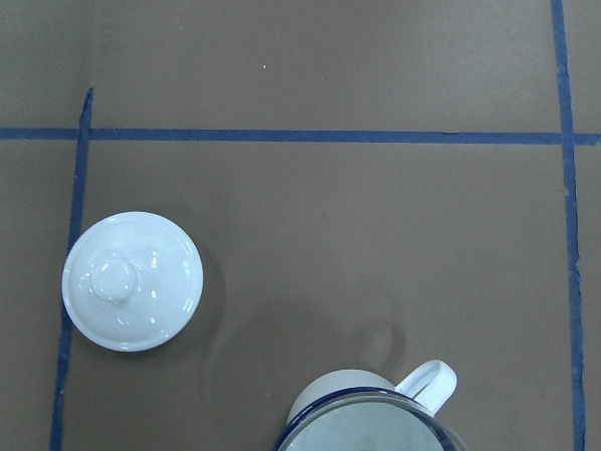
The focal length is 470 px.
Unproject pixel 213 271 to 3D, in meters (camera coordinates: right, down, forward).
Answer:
(-0.070, 0.037, 0.375)

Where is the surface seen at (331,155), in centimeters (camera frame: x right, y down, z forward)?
(2.5, -5.8, 38.2)

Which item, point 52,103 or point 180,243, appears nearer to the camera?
point 180,243

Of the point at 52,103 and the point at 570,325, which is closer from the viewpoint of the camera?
the point at 570,325

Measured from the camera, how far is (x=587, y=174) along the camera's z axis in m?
0.374

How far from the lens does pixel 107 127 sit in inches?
15.32

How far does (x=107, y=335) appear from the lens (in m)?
0.356

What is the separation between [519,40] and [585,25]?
5.8 centimetres

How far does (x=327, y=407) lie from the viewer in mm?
262

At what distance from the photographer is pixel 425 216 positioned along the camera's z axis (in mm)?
374

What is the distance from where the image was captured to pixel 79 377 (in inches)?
14.46

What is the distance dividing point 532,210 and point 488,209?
0.035 metres

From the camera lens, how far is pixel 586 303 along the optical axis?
1.190 ft

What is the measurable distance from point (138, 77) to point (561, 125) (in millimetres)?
352

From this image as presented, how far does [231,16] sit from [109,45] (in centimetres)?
10.7

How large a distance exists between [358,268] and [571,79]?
0.237 metres

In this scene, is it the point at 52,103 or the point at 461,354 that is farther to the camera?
the point at 52,103

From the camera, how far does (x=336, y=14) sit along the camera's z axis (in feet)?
1.298

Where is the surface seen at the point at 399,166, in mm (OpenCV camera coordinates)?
(81, -48, 379)

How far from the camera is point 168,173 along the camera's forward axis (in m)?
0.384

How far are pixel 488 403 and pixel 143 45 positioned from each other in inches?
15.86
